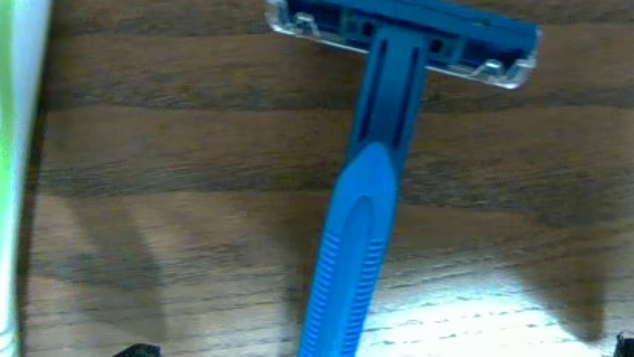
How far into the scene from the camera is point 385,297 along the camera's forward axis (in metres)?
0.10

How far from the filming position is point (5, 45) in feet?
0.28

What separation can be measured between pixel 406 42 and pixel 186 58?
4.0cm

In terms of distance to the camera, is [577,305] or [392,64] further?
[577,305]

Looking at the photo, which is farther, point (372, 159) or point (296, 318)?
point (296, 318)

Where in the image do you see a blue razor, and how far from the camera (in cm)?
(358, 205), 7.6 cm

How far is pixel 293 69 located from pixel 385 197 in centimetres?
3.0

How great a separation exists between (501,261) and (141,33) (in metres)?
0.08

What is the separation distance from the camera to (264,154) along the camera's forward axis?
94 mm

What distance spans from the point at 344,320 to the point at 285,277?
2.1 centimetres

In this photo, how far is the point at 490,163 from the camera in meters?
0.09

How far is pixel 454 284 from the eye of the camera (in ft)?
0.32

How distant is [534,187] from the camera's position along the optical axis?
0.293 ft

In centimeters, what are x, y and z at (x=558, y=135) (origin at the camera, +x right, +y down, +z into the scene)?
(4.3, -0.8, 8.6)

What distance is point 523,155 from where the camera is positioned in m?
0.09

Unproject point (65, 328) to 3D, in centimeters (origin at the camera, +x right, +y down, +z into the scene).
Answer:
(-5.2, 3.1, 11.0)

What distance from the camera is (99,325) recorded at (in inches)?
4.27
